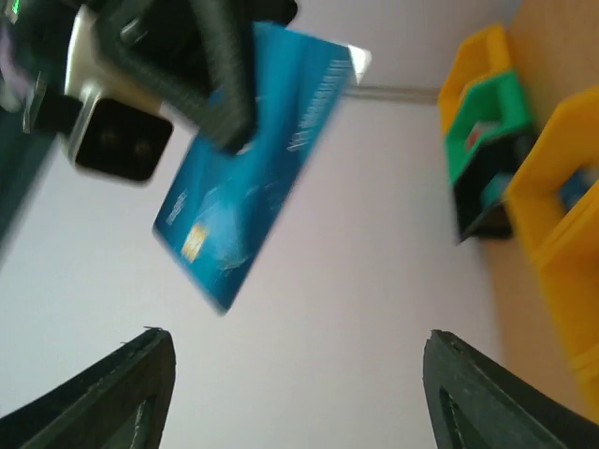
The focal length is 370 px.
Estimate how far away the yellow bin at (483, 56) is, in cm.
71.3
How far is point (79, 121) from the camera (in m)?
0.17
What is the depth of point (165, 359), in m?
0.09
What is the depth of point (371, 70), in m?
0.85
